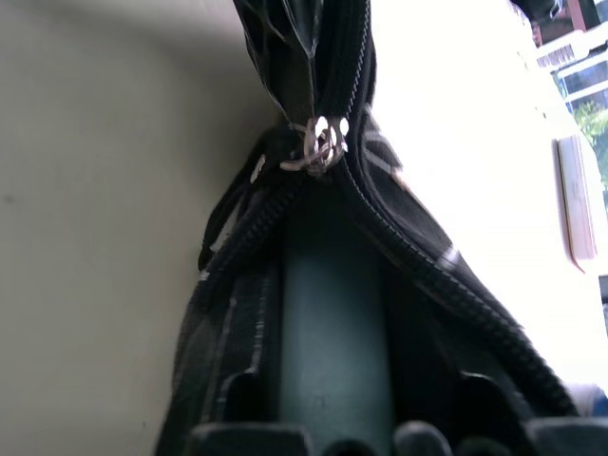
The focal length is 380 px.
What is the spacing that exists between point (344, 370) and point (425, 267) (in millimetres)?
22

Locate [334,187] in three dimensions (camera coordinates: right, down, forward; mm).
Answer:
(7, -7, 70)

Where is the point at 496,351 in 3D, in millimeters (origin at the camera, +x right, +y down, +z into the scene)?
(32, 20, 60)

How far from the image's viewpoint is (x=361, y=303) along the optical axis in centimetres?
6.8

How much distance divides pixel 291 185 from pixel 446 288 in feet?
0.106

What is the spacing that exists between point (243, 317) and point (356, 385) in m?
0.022

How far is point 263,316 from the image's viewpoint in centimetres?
6.1

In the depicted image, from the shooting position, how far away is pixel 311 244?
0.072 metres

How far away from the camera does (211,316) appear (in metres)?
0.065

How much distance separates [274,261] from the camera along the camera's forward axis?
0.070m

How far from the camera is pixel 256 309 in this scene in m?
0.062

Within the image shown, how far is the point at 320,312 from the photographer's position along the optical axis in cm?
6.7

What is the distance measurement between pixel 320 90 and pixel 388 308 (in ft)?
0.140

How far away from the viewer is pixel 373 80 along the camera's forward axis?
7.7cm

